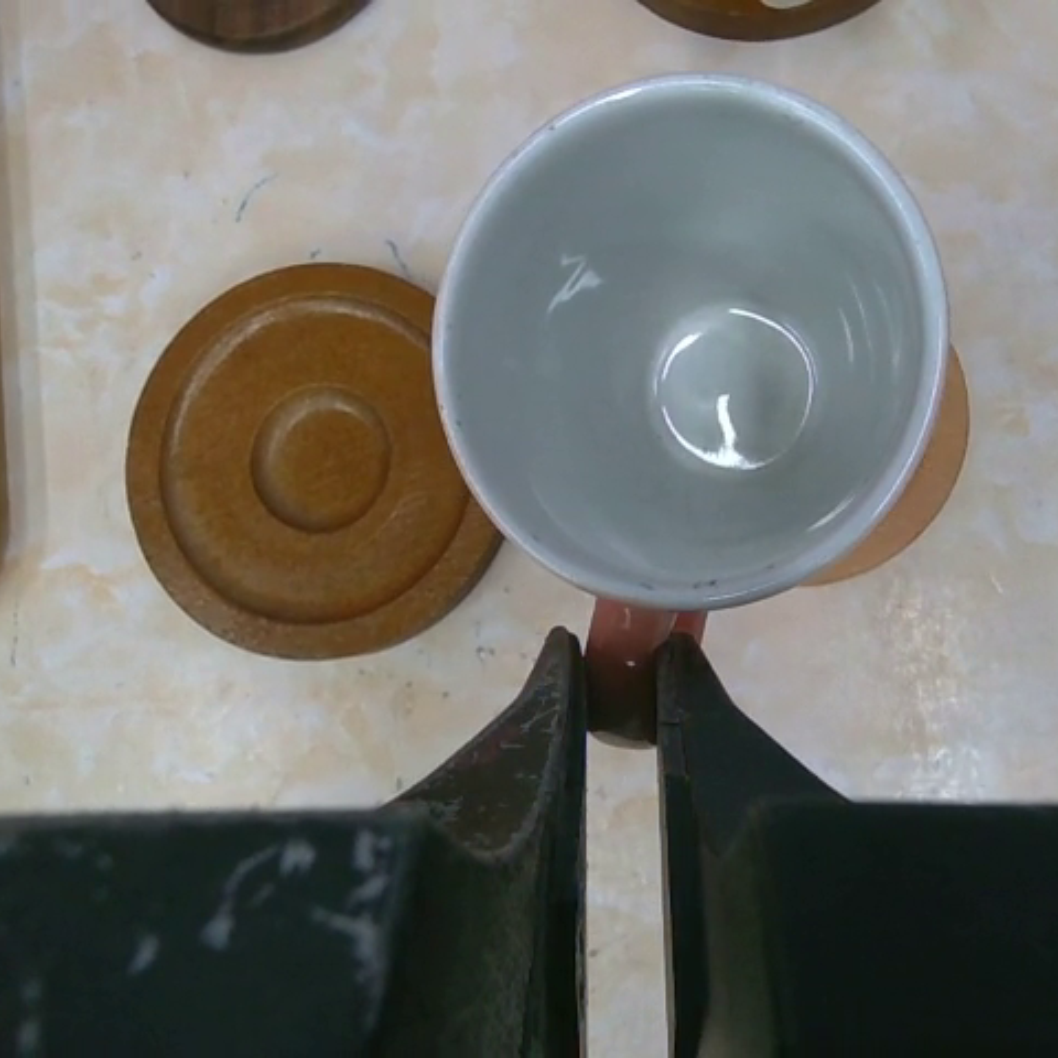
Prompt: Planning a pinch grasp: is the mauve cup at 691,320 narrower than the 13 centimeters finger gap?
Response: Yep.

